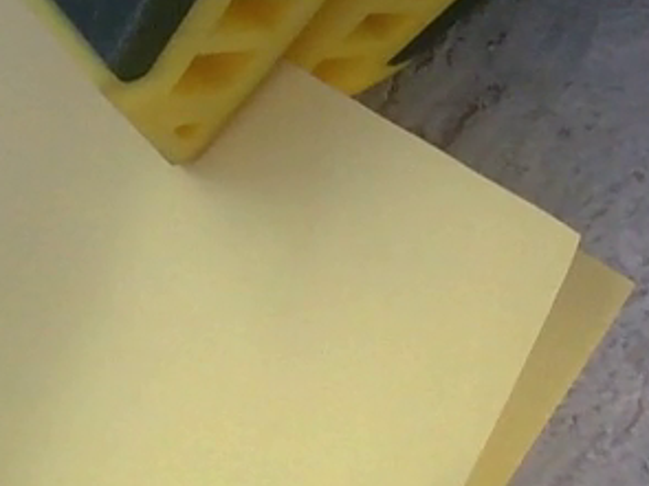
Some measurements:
Say the depth of the spot at (113, 135).
1: 0.290m 2: 0.545m 3: 0.082m 4: 0.154m
Answer: 4: 0.154m
If you stretched a string from the spot at (113, 135) straight to the sheet at (163, 350), how long would it be?
1: 0.070m 2: 0.127m 3: 0.039m
Answer: 3: 0.039m
Say the depth of the spot at (119, 357).
1: 0.070m 2: 0.150m 3: 0.015m 4: 0.033m
Answer: 2: 0.150m
